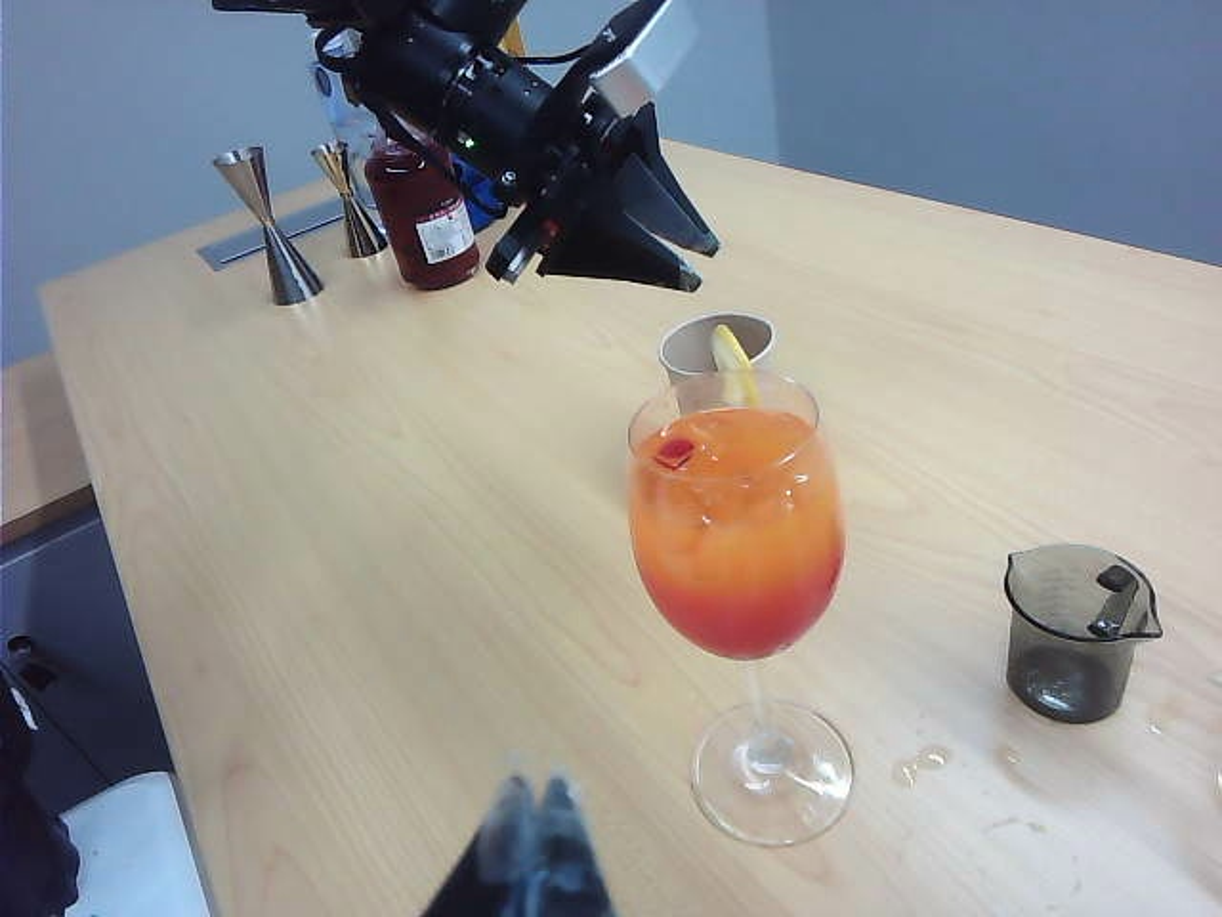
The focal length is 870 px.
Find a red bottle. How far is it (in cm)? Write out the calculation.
Pixel: (422, 205)
Opposite edges: (384, 222), (462, 195)
Apparent span = sqrt((462 - 384)**2 + (222 - 195)**2) = 83 px
True span ~ 8.4 cm
Distance from the camera = focal length * true span / apparent span = 870 * 8.4 / 83 = 88.0 cm
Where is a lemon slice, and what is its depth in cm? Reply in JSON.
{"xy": [739, 390], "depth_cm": 30.2}
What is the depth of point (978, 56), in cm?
173.4
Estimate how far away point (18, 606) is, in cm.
95.2
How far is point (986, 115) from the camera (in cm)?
178.4
